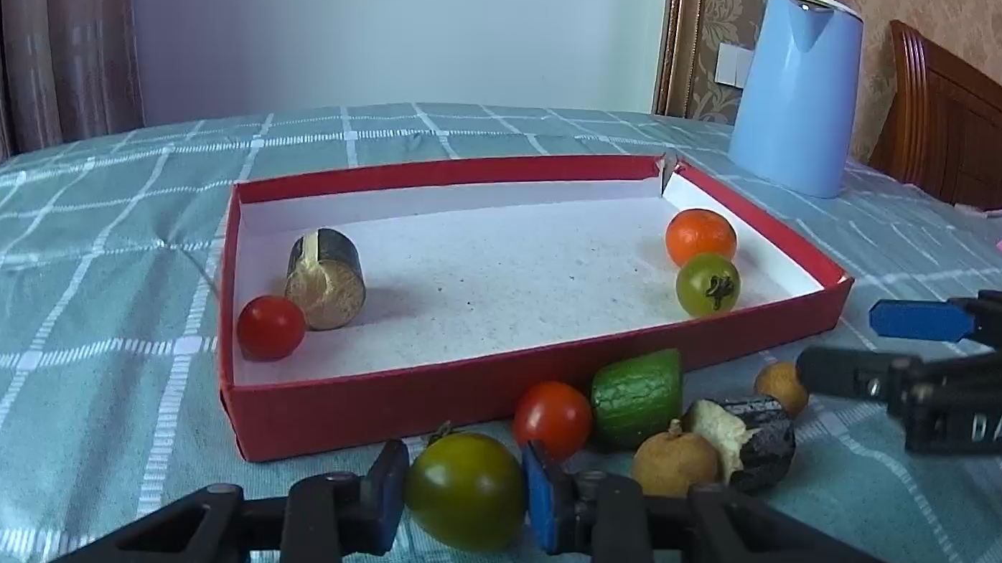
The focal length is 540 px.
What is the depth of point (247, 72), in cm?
106.7
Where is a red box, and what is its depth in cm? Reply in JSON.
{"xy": [368, 404], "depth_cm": 16.5}
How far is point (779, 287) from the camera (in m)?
0.29
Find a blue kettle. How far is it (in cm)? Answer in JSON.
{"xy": [799, 92], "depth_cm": 46.4}
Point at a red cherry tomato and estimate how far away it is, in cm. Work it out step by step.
Location: (271, 328)
Edge pixels: (264, 296), (276, 360)
Size in pixels = sqrt((276 - 264)^2 + (360 - 296)^2) = 65 px
Actual size ≈ 2.6 cm
Distance from the camera = focal length * actual size / size in pixels = 540 * 2.6 / 65 = 21.6 cm
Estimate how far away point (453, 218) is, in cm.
33.3
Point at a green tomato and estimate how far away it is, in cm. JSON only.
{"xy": [466, 490], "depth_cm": 12.8}
